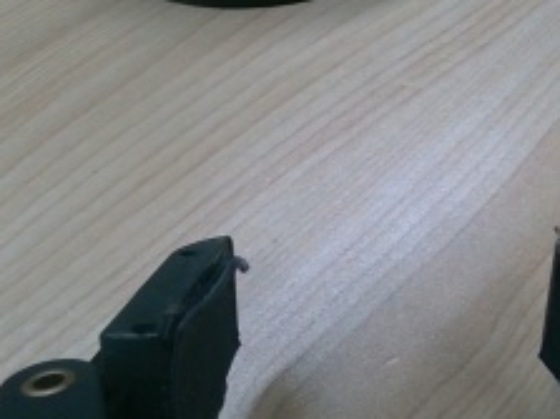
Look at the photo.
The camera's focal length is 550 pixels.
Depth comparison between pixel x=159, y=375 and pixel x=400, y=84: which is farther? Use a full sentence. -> Between pixel x=159, y=375 and pixel x=400, y=84, the one lying at greater depth is pixel x=400, y=84.
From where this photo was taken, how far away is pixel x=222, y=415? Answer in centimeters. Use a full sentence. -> Pixel x=222, y=415 has a depth from the camera of 11.4 cm.
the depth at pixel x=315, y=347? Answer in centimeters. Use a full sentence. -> The distance from the camera to pixel x=315, y=347 is 11.9 cm.
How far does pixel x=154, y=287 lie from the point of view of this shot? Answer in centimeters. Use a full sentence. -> The scene depth at pixel x=154, y=287 is 8.3 cm.
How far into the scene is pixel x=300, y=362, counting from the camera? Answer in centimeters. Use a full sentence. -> The scene depth at pixel x=300, y=362 is 11.8 cm.
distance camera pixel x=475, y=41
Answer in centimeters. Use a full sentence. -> From the look of it, pixel x=475, y=41 is 16.8 cm from the camera.
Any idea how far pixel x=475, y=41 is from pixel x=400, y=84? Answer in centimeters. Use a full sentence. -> Taking depth into account, pixel x=475, y=41 and pixel x=400, y=84 are 3.0 cm apart.
